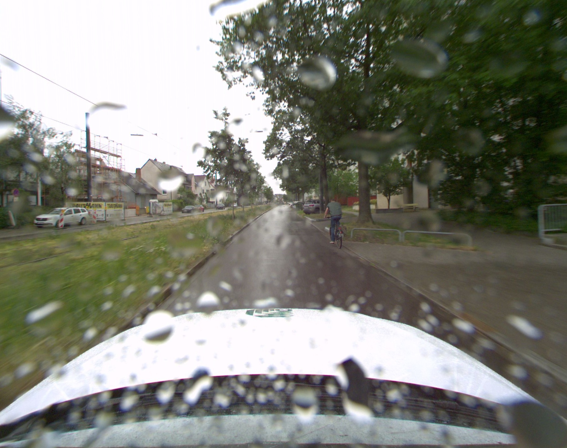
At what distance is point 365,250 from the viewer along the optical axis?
29.8ft

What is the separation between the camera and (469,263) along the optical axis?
22.7 feet

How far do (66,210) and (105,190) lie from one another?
20.5m

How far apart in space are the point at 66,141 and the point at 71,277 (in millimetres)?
29143

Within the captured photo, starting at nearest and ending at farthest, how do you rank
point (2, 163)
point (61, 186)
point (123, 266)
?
point (123, 266)
point (2, 163)
point (61, 186)

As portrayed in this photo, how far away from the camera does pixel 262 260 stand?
760 cm

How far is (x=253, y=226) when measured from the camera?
17484mm

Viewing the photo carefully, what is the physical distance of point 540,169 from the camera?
1012 cm

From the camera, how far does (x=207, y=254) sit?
768 centimetres

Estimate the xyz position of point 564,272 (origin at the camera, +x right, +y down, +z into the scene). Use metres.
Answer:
(5.44, 0.92, 6.04)

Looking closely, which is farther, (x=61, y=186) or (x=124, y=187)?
(x=124, y=187)

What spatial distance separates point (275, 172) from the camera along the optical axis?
47.1 m

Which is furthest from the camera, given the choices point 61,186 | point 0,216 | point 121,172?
point 121,172

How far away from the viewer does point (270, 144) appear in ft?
74.4

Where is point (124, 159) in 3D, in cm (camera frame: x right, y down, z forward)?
(-2516, -998, 4253)

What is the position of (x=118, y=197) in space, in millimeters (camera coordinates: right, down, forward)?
(-23195, -3692, 38275)

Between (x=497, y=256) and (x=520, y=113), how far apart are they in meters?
8.95

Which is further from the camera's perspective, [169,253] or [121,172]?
[121,172]

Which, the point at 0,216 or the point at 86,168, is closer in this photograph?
the point at 0,216

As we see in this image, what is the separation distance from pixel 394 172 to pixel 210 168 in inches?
700

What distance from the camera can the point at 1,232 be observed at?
58.3 ft

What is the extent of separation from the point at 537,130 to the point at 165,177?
6410 cm

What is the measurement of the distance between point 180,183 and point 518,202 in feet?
223
